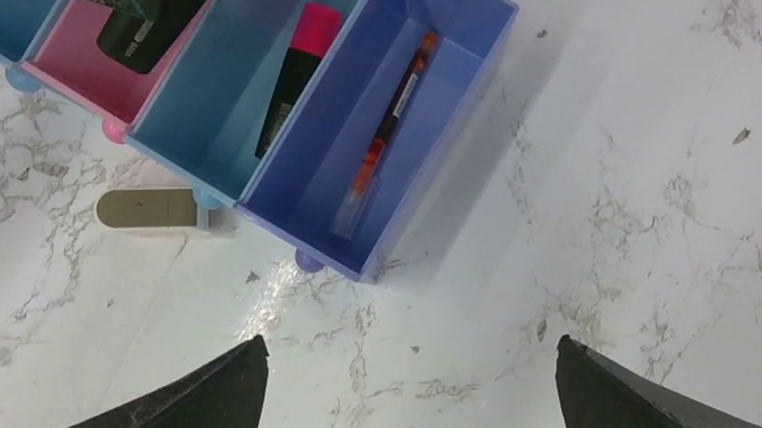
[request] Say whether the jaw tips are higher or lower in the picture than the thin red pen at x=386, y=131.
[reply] lower
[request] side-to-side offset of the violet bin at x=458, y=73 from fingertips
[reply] right by 3.1 cm
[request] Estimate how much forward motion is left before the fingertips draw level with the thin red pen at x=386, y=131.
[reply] 20.3 cm
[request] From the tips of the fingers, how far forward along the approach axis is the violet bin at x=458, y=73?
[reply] 23.8 cm
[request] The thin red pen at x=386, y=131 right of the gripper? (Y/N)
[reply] N
